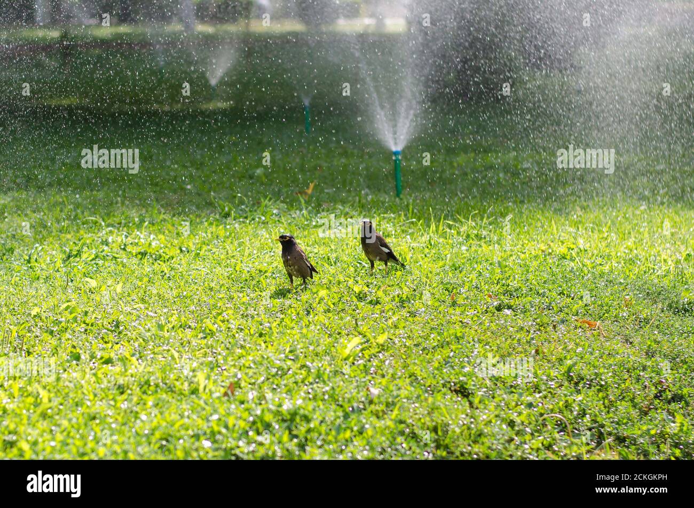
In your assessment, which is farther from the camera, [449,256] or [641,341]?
[449,256]

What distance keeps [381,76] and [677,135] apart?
6001 millimetres

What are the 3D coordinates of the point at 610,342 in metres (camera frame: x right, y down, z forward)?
(1.62, 0.54, 4.37)

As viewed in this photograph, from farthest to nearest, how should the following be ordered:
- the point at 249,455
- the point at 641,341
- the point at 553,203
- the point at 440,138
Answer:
1. the point at 440,138
2. the point at 553,203
3. the point at 641,341
4. the point at 249,455

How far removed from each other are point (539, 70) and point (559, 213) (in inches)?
311

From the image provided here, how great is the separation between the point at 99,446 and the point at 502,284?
3.18 metres

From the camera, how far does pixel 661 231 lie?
23.0 feet

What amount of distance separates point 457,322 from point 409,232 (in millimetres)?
2310

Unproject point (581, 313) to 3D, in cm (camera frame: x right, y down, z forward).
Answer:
(157, 40, 477)

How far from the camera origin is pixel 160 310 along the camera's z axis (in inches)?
177

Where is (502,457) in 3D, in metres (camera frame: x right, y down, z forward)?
(0.71, 0.93, 3.26)

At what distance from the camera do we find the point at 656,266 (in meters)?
5.80

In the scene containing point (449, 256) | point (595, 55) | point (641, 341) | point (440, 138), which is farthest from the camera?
point (595, 55)

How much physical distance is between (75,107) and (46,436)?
11560mm

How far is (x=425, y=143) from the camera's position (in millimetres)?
11398

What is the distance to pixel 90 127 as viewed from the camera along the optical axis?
1189 centimetres

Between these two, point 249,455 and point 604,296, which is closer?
point 249,455

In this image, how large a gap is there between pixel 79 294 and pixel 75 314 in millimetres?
535

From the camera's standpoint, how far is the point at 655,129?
12344 mm

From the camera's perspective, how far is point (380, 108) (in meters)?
12.8

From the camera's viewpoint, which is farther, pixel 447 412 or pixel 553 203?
pixel 553 203

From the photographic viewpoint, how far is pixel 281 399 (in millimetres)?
3297

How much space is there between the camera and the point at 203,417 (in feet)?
10.2
